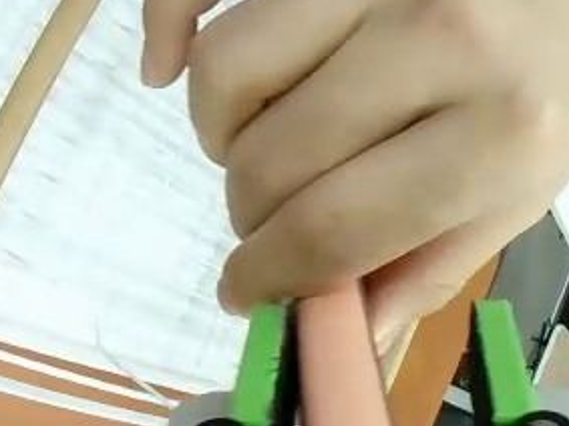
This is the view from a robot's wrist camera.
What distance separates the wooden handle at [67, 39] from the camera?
About 27.1 centimetres.
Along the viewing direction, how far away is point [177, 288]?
About 56.7 centimetres.
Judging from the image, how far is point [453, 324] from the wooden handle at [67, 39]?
About 87.7 centimetres.
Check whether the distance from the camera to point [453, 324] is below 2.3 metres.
Yep.
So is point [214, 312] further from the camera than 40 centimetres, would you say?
Yep.
